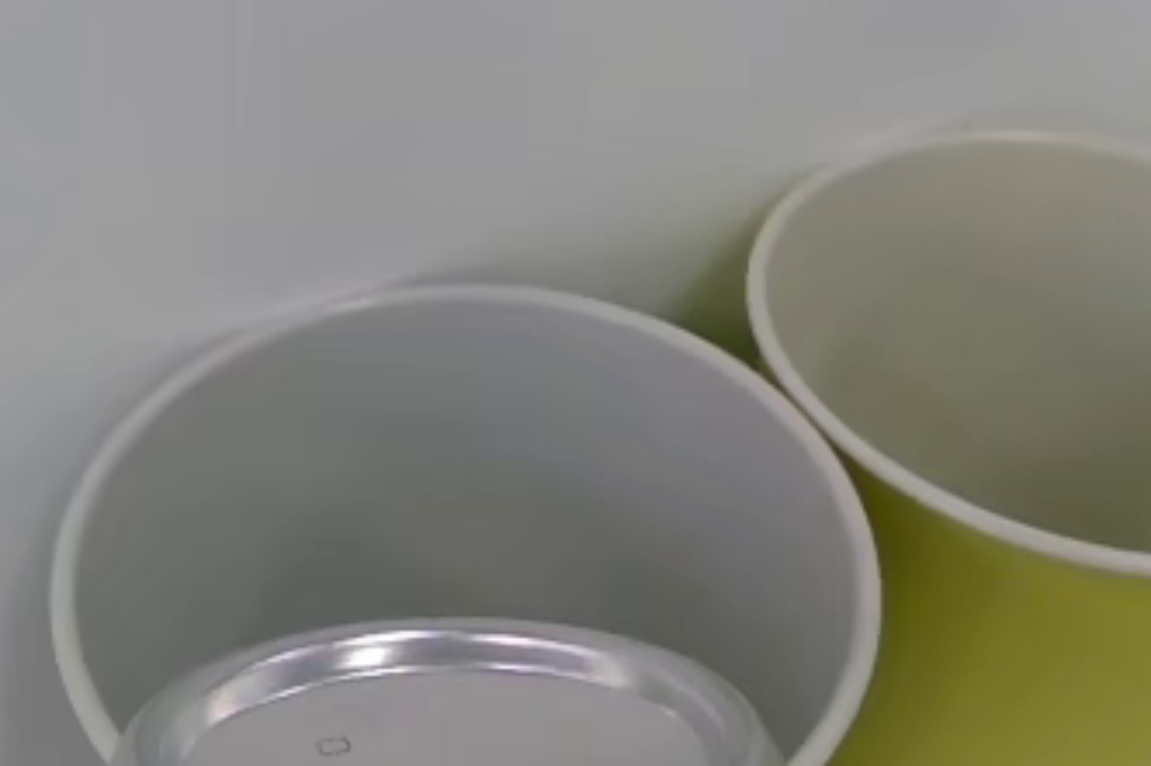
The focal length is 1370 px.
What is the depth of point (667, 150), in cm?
42.6
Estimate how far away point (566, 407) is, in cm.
42.8
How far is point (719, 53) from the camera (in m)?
0.41
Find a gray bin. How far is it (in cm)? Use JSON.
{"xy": [476, 490], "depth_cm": 45.2}
